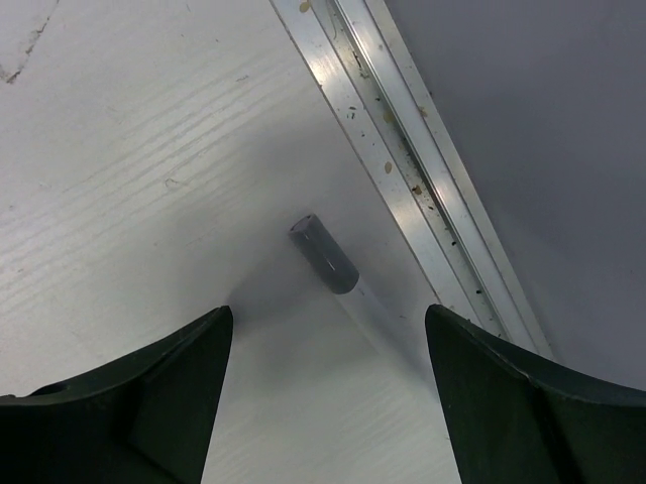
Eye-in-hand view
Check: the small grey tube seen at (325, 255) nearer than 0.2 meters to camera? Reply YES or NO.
YES
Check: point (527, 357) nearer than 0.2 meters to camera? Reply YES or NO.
YES
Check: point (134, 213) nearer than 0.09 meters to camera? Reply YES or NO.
NO
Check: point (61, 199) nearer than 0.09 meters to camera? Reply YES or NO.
NO
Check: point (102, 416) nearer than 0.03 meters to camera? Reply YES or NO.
NO
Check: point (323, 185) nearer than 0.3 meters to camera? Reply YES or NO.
YES
